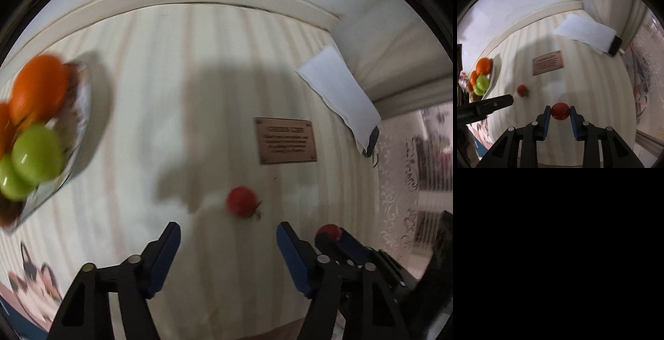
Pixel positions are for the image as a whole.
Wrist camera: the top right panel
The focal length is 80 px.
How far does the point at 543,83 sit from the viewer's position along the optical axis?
0.540ft

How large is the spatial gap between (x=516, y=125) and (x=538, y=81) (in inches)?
4.88

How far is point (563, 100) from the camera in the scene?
14.8cm

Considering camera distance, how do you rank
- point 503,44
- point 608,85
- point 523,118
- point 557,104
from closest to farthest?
1. point 557,104
2. point 608,85
3. point 523,118
4. point 503,44

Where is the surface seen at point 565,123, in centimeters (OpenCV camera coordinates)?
(1.1, 6.7, 13.9)

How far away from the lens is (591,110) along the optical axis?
13.3 cm

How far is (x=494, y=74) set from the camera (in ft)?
0.711

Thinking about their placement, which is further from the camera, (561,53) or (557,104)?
(561,53)

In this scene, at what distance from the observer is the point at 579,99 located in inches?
5.58

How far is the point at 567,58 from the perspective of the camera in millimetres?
161

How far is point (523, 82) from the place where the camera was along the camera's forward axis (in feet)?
0.584

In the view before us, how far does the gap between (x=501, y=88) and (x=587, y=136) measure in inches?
10.00

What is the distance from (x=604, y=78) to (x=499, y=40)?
44.4cm

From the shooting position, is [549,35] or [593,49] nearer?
[593,49]

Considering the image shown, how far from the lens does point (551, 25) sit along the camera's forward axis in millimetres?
195

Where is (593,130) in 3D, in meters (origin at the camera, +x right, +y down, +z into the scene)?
(0.031, 0.040, 0.063)

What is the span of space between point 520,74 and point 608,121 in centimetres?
22.6
